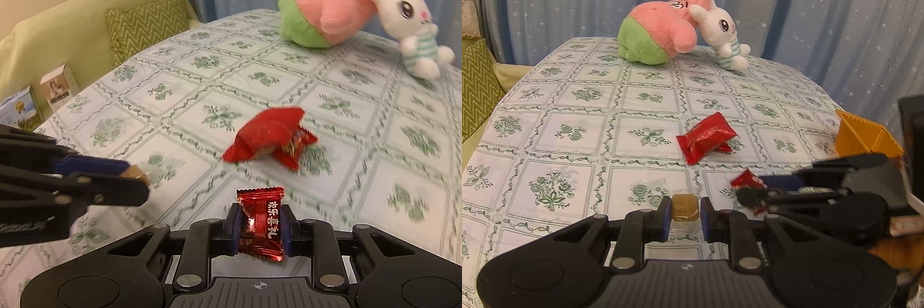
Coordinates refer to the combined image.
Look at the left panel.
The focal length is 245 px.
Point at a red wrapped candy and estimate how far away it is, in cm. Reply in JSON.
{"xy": [261, 225], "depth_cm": 13.1}
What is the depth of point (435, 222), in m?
0.156
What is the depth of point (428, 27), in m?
0.286
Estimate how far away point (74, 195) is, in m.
0.089
